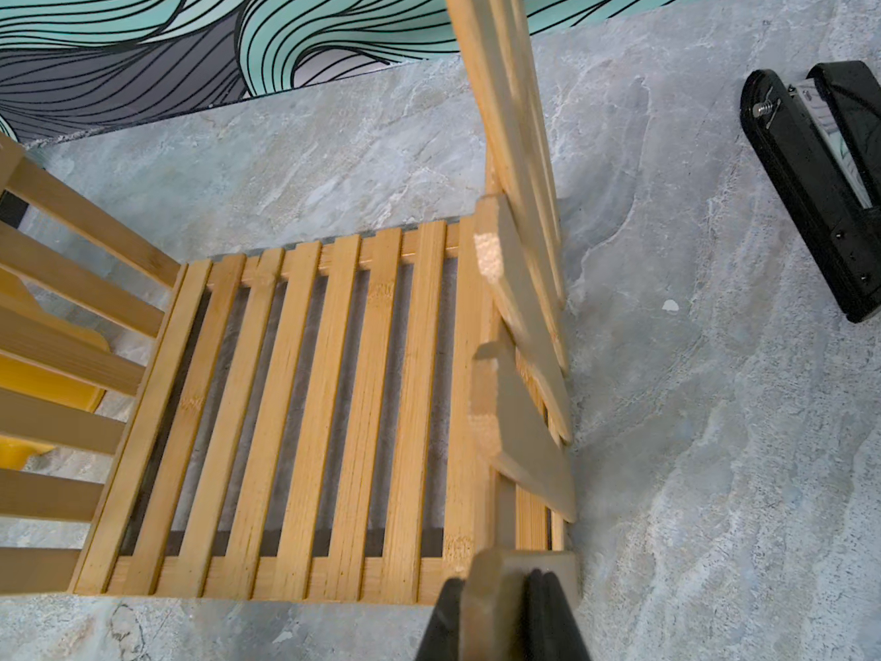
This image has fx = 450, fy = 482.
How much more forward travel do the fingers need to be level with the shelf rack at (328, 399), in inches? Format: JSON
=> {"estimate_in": 6.1}
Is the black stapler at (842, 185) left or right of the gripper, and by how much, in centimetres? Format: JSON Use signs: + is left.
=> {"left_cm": -18.1}
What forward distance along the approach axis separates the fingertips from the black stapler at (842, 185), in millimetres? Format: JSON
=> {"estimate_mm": 183}
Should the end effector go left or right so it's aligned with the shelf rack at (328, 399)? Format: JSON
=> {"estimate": "left"}
